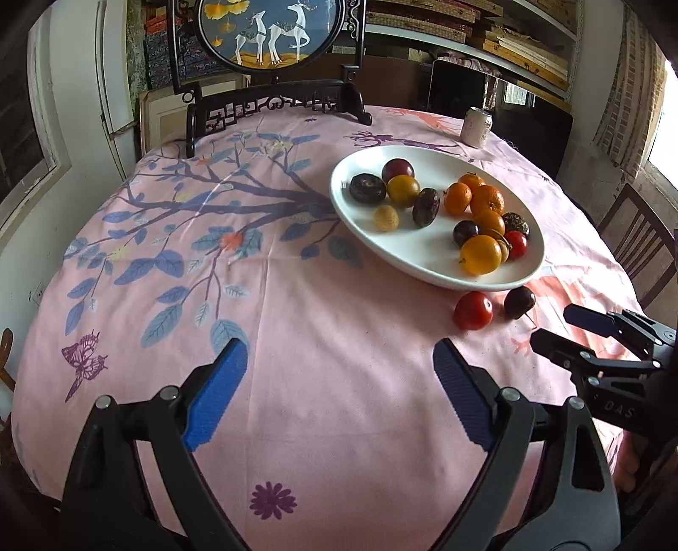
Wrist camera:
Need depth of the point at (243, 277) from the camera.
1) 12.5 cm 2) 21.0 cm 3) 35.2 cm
2
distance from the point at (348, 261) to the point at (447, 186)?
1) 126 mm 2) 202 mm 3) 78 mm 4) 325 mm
2
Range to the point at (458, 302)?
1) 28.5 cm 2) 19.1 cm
2
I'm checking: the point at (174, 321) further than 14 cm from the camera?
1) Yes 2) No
1
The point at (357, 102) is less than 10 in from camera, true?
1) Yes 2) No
2
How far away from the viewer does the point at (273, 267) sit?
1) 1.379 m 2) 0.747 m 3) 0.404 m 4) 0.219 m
4
